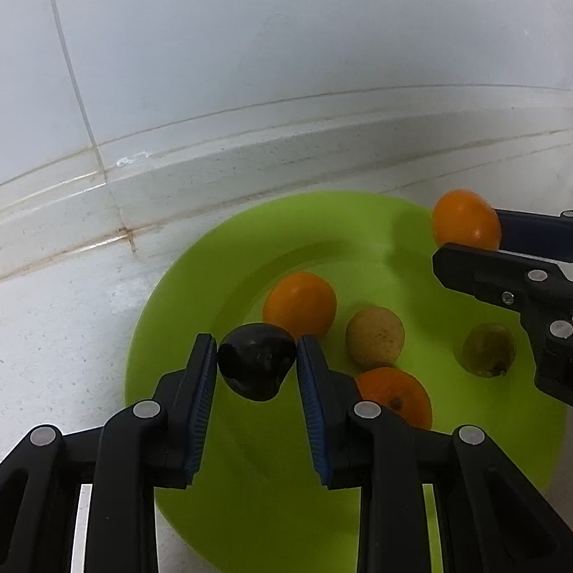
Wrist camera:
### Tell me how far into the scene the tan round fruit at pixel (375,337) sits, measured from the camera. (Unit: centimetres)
14.2 cm

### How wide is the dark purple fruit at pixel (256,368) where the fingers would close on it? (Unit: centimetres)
2.6 cm

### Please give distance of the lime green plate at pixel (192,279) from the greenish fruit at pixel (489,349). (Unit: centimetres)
14.9 cm

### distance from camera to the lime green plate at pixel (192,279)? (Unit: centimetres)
17.6 cm

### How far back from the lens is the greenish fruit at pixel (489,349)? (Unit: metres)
0.131 m

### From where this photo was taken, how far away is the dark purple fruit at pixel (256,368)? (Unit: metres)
0.113 m

